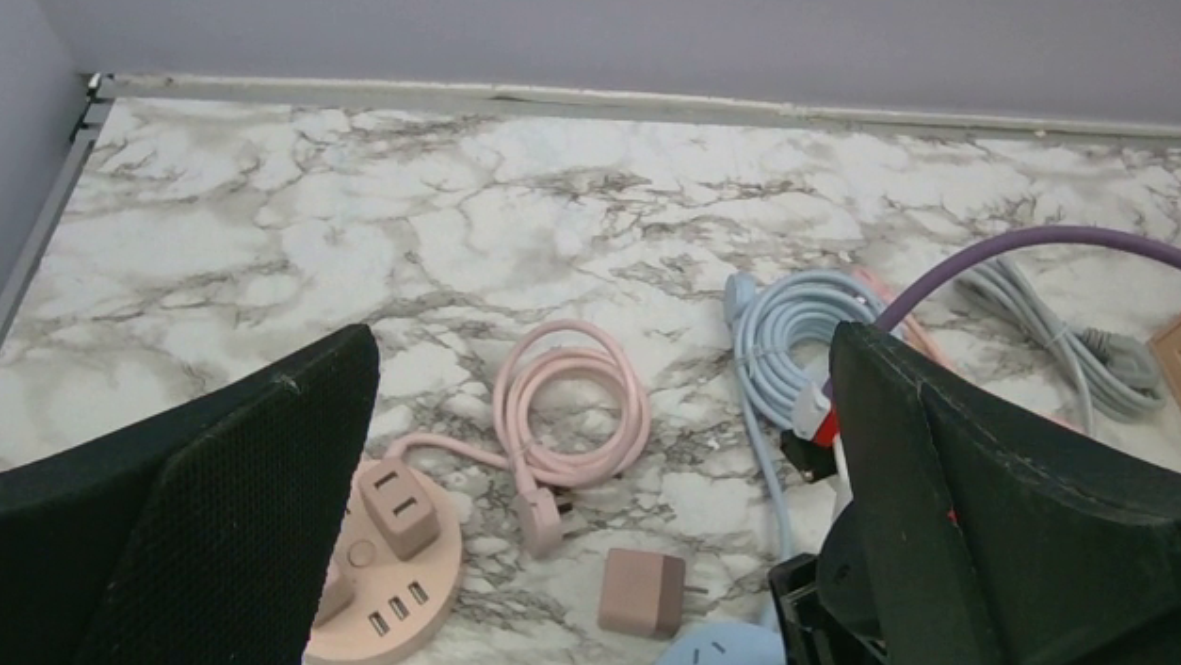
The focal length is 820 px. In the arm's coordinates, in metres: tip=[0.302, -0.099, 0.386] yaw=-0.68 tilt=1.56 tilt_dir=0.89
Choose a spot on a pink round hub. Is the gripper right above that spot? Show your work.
Pink round hub: pixel (383, 594)
Where the gripper would land: below the image
Offset right in the image ≈ -0.082 m
Offset up in the image ≈ 0.048 m
Image right, in the arm's axes = (cos(yaw), sin(yaw)) = (cos(-0.68), sin(-0.68)) = (0.778, -0.629)
Image up, in the arm's axes = (-sin(yaw), cos(yaw)) = (0.629, 0.778)
Move = offset right · image right + offset up · image up = -0.082 · (0.778, -0.629) + 0.048 · (0.629, 0.778) = (-0.034, 0.089) m
Goal = tip + move = (0.302, -0.099) + (-0.034, 0.089) = (0.268, -0.010) m
Length of the move = √((-0.034)² + 0.089²) = 0.095 m
Lined up (within 0.02 m)? 0.095 ≥ 0.02, so no
